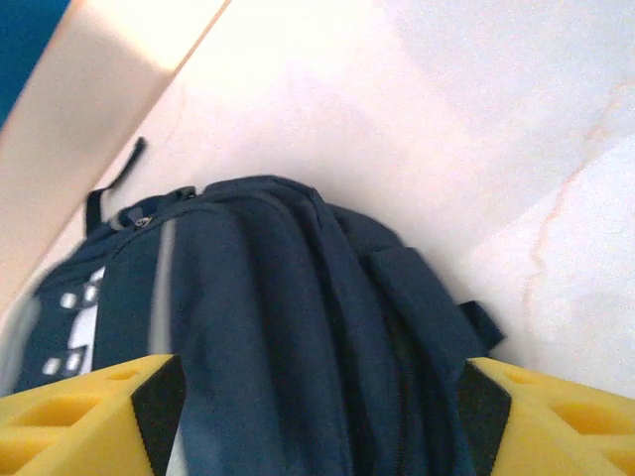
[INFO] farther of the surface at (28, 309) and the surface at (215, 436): surface at (28, 309)
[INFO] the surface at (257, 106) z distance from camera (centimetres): 39
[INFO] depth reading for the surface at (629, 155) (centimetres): 21
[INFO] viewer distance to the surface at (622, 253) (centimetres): 21
